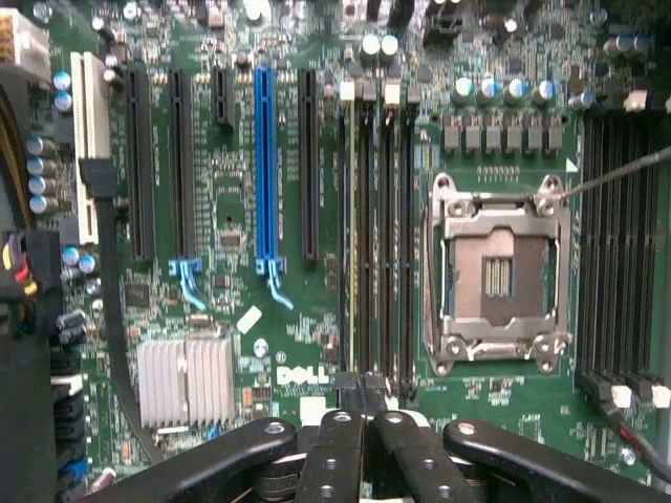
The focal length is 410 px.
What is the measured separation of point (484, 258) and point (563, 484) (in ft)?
0.459

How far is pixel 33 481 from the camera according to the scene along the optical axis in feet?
0.574

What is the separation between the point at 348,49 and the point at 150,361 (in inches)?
7.16

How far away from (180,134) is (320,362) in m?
0.132

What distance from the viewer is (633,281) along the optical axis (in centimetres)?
21.5

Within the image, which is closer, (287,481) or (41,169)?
(287,481)

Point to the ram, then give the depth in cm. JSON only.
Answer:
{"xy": [352, 253], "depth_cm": 20.8}

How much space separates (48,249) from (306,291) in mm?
125

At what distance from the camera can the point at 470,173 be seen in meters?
0.210

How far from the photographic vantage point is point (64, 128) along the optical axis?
19.7cm

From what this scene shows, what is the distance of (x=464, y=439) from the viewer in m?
0.096

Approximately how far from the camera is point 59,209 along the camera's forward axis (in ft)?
0.669

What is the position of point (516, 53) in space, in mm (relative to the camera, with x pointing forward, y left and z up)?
(207, -92, 103)

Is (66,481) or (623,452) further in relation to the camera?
(623,452)

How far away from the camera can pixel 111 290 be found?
0.201 metres

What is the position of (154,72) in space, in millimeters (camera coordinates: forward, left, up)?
(202, 89, 91)

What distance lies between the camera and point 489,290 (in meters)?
0.212
